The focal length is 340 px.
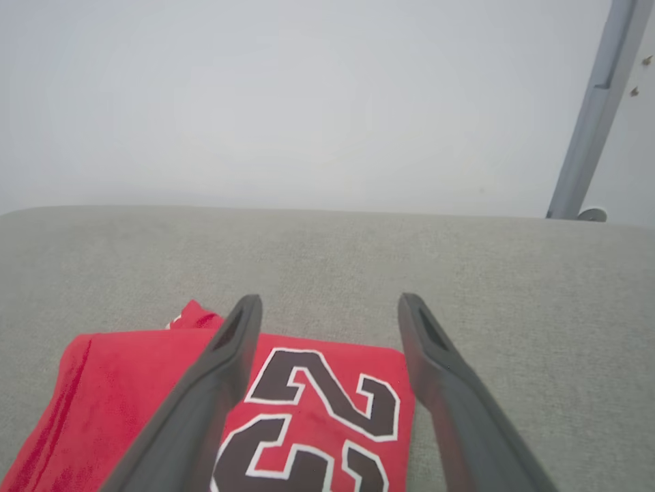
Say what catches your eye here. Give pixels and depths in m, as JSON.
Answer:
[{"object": "pole", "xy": [595, 108], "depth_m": 0.451}]

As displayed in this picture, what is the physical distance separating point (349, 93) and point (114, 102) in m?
0.43

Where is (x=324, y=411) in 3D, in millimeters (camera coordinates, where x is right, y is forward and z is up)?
(-1, 170, -84)

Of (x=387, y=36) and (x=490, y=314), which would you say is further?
(x=387, y=36)

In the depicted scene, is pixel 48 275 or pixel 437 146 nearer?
pixel 48 275

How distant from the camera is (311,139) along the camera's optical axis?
1.842 feet

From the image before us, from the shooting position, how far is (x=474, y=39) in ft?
1.41

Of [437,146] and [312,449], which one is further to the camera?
[437,146]

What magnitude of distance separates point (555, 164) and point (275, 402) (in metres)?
0.54

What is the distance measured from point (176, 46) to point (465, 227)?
0.50m

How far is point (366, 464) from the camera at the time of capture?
153mm

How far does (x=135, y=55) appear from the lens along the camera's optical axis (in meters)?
0.53

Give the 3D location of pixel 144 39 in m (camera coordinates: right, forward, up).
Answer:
(-0.289, 0.511, 0.325)

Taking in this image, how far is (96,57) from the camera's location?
1.786ft

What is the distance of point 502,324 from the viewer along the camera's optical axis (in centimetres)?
25.6

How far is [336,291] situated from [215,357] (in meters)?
0.22

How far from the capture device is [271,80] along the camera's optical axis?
51.6cm

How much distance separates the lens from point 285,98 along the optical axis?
0.53 m
